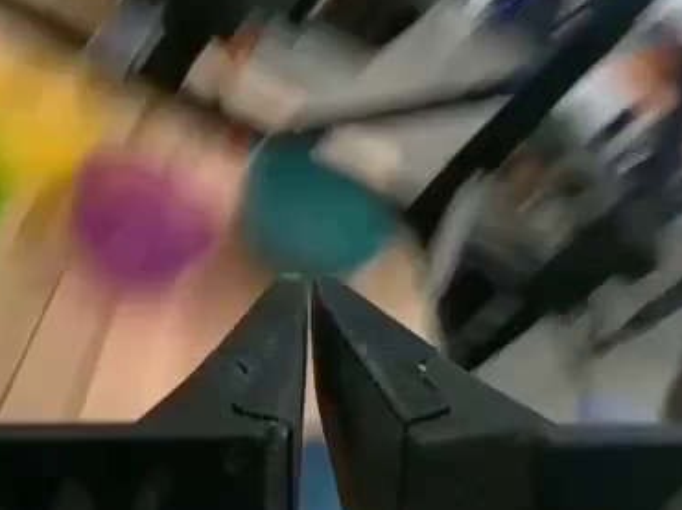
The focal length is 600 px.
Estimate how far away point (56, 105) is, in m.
0.56
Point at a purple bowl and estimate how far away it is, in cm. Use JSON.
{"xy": [144, 229], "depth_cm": 50.0}
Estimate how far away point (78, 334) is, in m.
0.40
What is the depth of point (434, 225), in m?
0.74
